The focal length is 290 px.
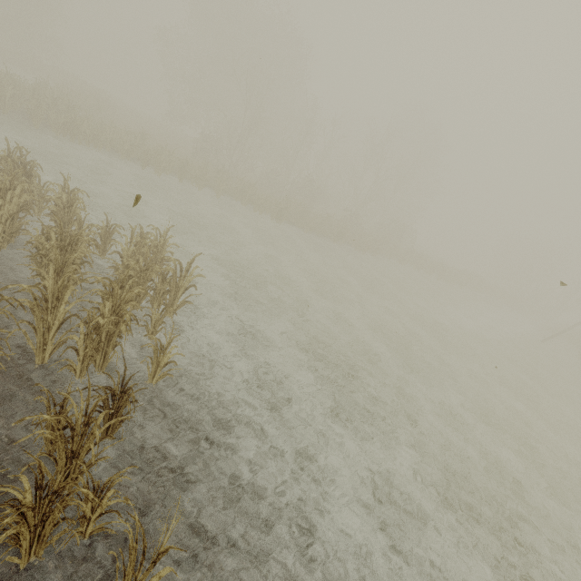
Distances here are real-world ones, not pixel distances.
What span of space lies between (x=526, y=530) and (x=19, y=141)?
937 inches

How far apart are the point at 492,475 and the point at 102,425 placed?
401 inches

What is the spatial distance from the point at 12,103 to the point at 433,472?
2557cm

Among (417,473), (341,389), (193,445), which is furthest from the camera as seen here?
(341,389)

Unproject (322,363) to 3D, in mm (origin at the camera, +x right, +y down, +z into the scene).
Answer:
(1030, 2335, 9281)

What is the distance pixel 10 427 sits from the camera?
4180mm

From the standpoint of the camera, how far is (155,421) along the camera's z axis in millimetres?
5211

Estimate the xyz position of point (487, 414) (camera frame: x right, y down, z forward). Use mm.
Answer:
(7859, 4932, 11562)

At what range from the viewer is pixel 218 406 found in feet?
20.0

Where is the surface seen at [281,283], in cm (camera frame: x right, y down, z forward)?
(-40, -31, 1334)

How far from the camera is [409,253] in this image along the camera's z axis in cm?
3094

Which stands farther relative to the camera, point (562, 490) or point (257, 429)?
point (562, 490)

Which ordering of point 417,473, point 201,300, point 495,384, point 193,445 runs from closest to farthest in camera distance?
point 193,445 < point 417,473 < point 201,300 < point 495,384

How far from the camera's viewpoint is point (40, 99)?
17.1 m

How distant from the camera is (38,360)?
5.04m

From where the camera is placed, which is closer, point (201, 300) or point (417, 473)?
point (417, 473)

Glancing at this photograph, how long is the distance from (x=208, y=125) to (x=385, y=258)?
2807cm

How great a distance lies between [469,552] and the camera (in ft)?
19.5

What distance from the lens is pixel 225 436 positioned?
560 centimetres

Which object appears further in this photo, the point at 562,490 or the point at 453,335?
the point at 453,335

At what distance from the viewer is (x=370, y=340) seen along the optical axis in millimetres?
12406

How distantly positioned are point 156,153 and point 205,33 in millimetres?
26617
